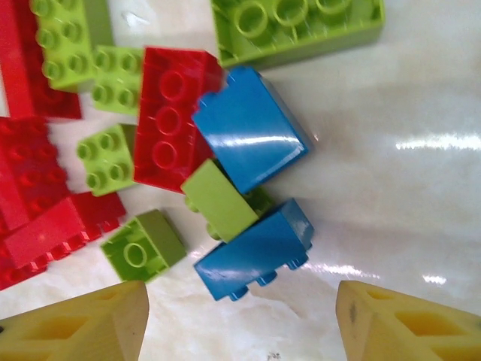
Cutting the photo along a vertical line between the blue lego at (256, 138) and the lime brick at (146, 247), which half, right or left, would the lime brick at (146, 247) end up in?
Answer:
left
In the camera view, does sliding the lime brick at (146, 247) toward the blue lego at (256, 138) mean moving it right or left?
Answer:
right
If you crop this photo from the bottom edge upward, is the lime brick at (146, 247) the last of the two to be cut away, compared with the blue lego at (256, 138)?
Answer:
no
